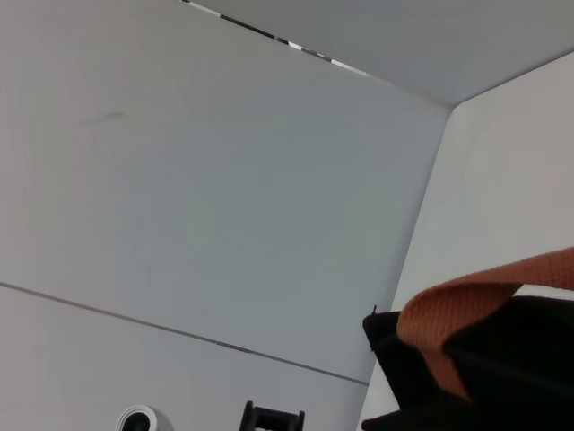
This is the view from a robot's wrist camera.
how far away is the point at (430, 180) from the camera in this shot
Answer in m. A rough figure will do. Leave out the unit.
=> 0.76
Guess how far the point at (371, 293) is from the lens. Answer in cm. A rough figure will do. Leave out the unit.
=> 75
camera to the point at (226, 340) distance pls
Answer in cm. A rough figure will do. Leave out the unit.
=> 71
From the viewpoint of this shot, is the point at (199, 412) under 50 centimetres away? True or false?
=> False
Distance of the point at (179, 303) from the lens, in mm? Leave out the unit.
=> 699
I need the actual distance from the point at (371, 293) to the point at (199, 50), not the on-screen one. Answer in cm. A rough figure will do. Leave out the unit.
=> 40
